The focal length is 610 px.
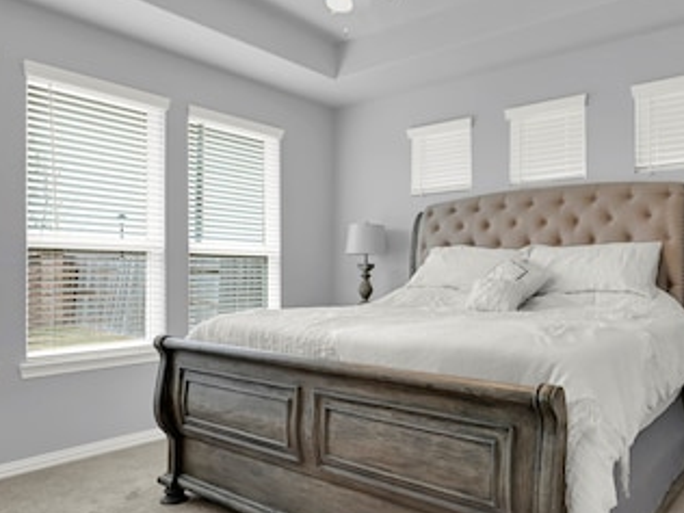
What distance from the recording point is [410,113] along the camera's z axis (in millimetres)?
5232

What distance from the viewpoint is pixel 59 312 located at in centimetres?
398

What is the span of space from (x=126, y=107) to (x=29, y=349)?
172 centimetres

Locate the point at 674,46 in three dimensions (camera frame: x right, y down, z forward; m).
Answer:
(2.14, -1.34, 3.76)

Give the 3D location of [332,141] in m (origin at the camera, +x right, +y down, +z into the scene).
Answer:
(-0.07, -1.09, 5.87)

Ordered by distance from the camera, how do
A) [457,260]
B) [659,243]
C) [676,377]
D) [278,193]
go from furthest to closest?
[278,193], [457,260], [659,243], [676,377]

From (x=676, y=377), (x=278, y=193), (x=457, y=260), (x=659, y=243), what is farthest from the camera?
(x=278, y=193)

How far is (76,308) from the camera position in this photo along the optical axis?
4.07m

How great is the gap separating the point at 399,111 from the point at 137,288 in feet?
8.60

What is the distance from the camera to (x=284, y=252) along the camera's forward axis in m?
5.41

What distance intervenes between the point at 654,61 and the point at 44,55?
3840mm

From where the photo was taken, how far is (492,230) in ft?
14.5

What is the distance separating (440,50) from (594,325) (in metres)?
2.63

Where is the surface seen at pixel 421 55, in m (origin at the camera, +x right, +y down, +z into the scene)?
(0.59, -1.47, 4.45)

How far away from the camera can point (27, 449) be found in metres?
3.71

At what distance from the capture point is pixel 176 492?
10.1 feet

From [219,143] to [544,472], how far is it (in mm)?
3899

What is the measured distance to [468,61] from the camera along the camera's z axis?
4526 millimetres

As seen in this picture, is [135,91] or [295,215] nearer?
[135,91]

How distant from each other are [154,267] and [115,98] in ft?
3.84

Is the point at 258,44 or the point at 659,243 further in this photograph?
the point at 258,44

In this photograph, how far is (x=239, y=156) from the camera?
508cm

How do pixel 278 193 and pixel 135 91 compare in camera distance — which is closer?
pixel 135 91
